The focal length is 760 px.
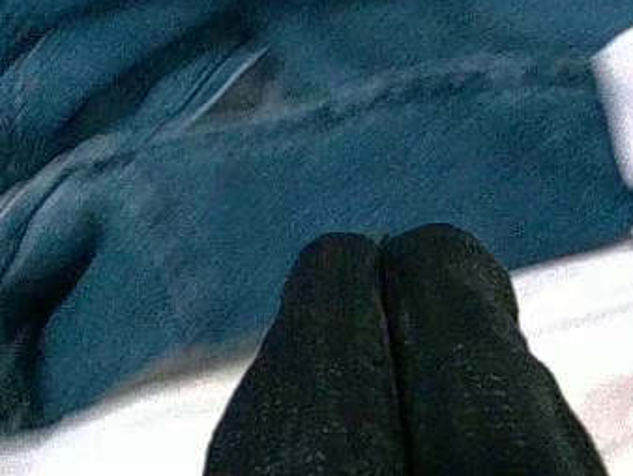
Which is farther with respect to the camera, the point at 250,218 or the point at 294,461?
the point at 250,218

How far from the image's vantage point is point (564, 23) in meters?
0.209

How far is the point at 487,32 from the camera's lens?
20.8cm

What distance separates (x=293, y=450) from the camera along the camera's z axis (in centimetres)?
6.1

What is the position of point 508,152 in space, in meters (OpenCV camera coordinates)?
(0.050, -0.022, 0.197)

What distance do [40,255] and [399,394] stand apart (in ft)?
0.372

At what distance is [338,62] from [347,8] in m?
0.017

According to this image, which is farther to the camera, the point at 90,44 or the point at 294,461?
the point at 90,44

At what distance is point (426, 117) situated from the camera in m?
0.203

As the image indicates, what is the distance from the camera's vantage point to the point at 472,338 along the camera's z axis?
70 mm

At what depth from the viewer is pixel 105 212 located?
6.79 inches

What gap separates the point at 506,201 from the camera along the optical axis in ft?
0.632

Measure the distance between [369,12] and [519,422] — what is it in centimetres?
16.6

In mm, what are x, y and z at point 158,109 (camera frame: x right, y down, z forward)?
(-40, -33, 190)

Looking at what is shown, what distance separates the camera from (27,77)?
179mm

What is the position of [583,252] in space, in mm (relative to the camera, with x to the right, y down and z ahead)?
(66, 3, 188)

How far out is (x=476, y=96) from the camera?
0.203 m

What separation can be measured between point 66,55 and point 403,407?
0.494 ft

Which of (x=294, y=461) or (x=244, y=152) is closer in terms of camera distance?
(x=294, y=461)

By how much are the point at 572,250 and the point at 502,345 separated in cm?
12.7
